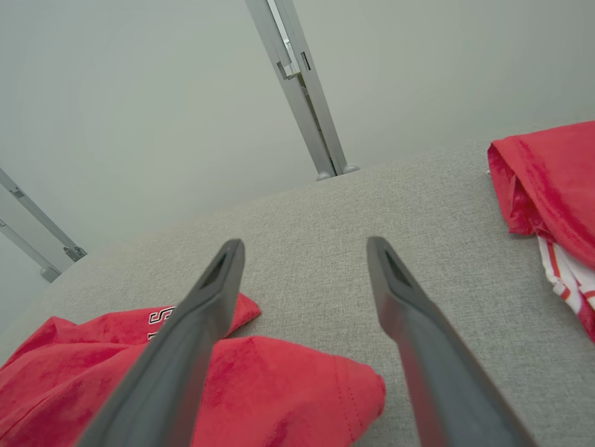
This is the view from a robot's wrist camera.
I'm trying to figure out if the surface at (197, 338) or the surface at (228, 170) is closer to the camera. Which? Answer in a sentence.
Weighing the surface at (197, 338) against the surface at (228, 170) for camera distance, the nearer is the surface at (197, 338).
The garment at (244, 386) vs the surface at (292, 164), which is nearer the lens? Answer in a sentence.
In this photo, of the garment at (244, 386) and the surface at (292, 164), the one closer to the camera is the garment at (244, 386).
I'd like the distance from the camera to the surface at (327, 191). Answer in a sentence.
The camera sees the surface at (327, 191) at a depth of 41.6 centimeters.
